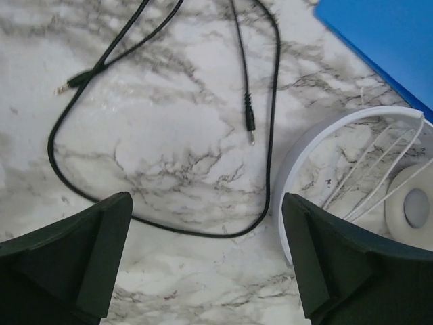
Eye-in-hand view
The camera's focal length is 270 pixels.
The spot at pixel [370, 222] is how far from the spot at pixel [91, 267]?
A: 29.7 cm
B: 195.6 cm
C: 104.3 cm
D: 55.6 cm
Answer: A
Okay, how far behind the spot at pixel [181, 168] does the spot at pixel [370, 222] sit?
A: 7.1 cm
B: 3.6 cm
C: 5.1 cm
D: 10.1 cm
Answer: C
Which would the camera see as farther away: the spot at pixel [209, 262] or the spot at pixel [41, 118]?
A: the spot at pixel [41, 118]
B: the spot at pixel [209, 262]
Answer: B
